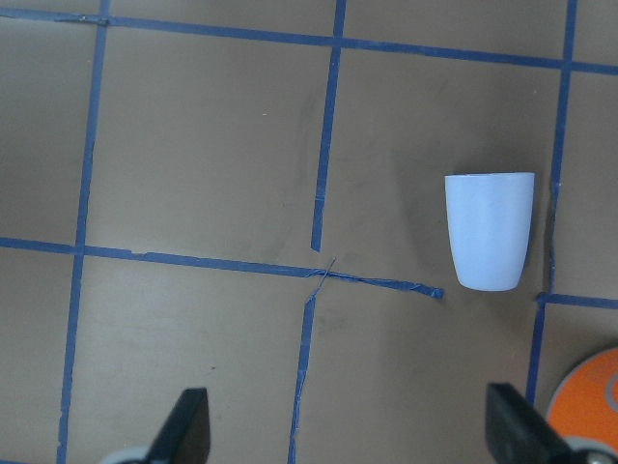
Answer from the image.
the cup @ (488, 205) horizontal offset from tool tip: Right: 14.2 centimetres.
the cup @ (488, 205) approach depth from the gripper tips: 24.2 centimetres.
